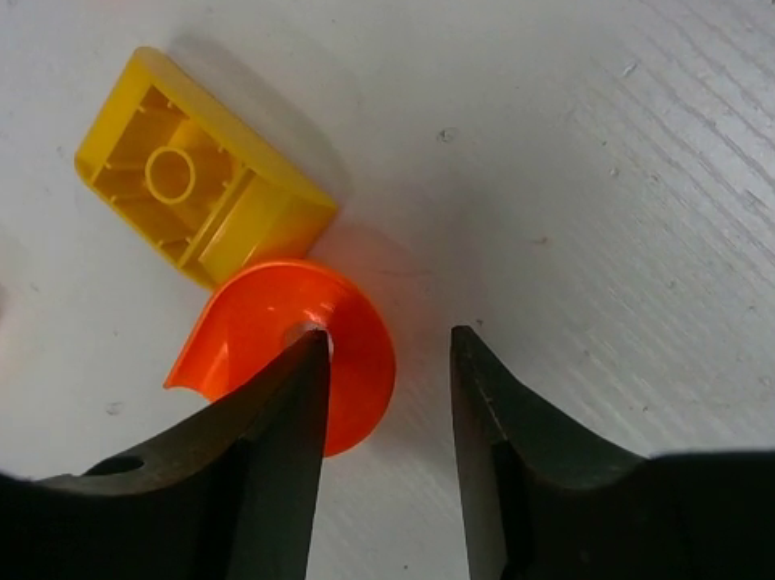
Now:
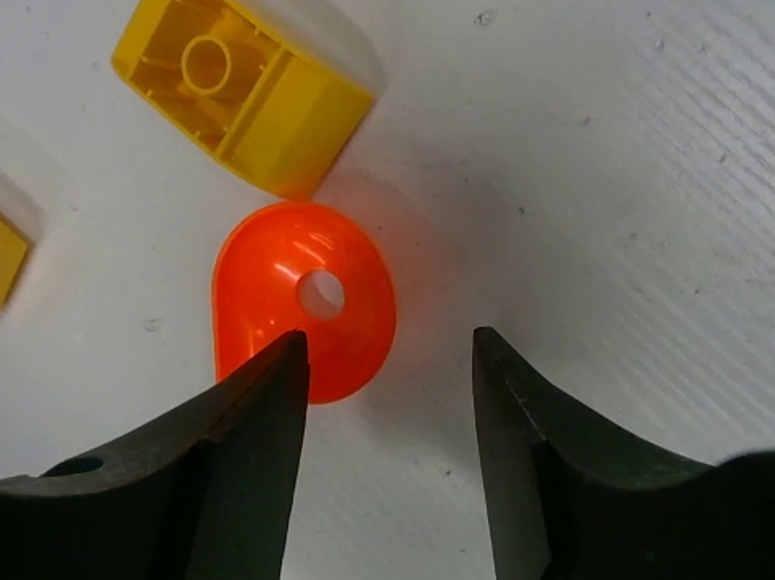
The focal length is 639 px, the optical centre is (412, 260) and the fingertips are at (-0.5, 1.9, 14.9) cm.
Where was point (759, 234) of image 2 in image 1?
[705, 357]
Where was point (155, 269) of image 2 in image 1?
[117, 355]
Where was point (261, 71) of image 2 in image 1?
[225, 188]
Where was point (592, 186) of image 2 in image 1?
[548, 302]
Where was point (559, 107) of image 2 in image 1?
[518, 225]
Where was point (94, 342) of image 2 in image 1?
[55, 422]
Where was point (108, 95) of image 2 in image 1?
[73, 183]
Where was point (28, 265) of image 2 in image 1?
out of view
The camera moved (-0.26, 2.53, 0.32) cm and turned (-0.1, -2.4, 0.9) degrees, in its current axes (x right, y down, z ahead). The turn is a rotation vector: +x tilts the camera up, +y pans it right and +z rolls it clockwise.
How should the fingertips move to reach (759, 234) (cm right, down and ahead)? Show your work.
Match in image 1: (705, 357)
Lens distortion: small
With the camera's turn undone = (705, 357) rotated by (0.1, 2.4, -0.9) degrees = (739, 353)
Shift in y = 353 - 234 = 119 px
Pixels from centre = 353 - 260 = 93 px
Depth = (focal length · move down - pixels from centre · move ahead) / shift = (639 · 2.53 - 93 · 0.32) / 119 = (1616.67 - 29.76) / 119 = 1586.91 / 119 = 13.3 cm
Right of the camera = (x - centre x) · depth / focal length = (759 - 412) · 13.3 / 639 = 7.2 cm
Down from the camera = (y - centre y) · depth / focal length = (234 - 260) · 13.3 / 639 = -0.5 cm
Offset = (right, down, depth) - fingertips = (7.2, -0.5, 13.3) - (-0.5, 1.9, 14.9) = (7.7, -2.4, -1.6) cm
Would the fingertips close on that exact spot? no
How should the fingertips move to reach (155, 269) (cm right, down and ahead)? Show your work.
Match in image 1: (117, 355)
Lens distortion: small
With the camera's turn undone = (117, 355) rotated by (0.1, 2.4, -0.9) degrees = (150, 356)
Shift in y = 356 - 269 = 87 px
Pixels from centre = 356 - 260 = 96 px
Depth = (focal length · move down - pixels from centre · move ahead) / shift = (639 · 2.53 - 96 · 0.32) / 87 = (1616.67 - 30.72) / 87 = 1585.95 / 87 = 18.2 cm
Right of the camera = (x - centre x) · depth / focal length = (155 - 412) · 18.2 / 639 = -7.3 cm
Down from the camera = (y - centre y) · depth / focal length = (269 - 260) · 18.2 / 639 = 0.3 cm
Offset = (right, down, depth) - fingertips = (-7.3, 0.3, 18.2) - (-0.5, 1.9, 14.9) = (-6.8, -1.6, 3.3) cm
Would the fingertips close on that exact spot? no
